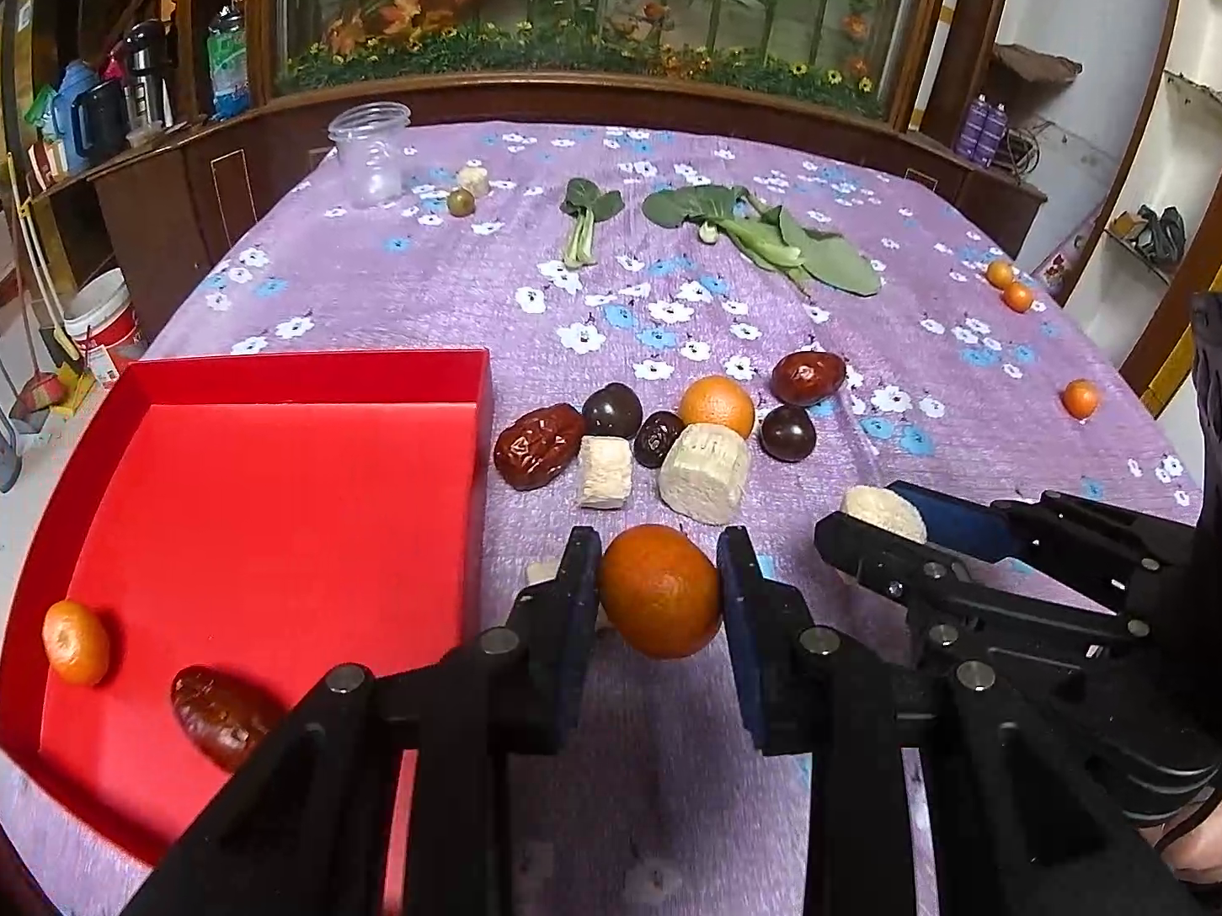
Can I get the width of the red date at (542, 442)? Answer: 2.8 cm
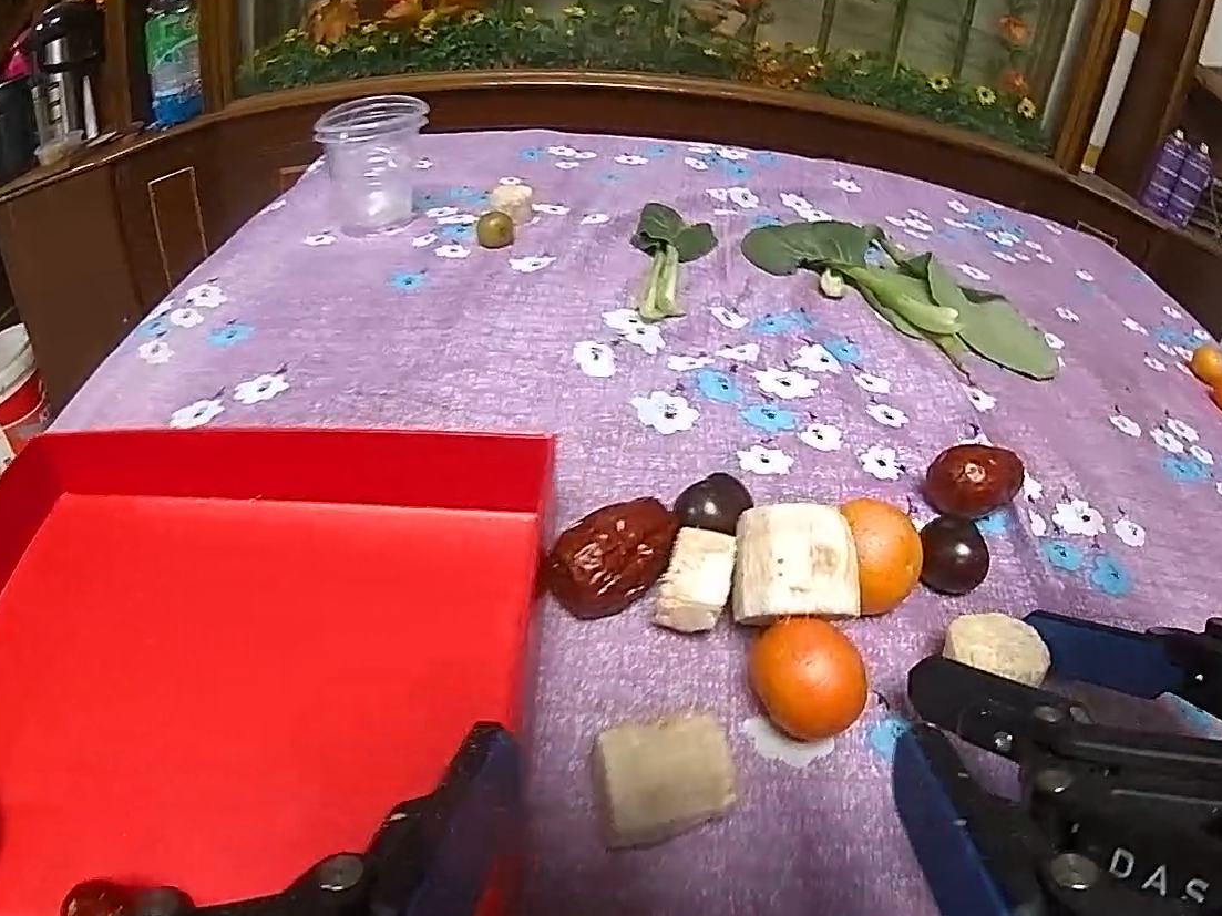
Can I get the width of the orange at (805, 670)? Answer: 2.8 cm
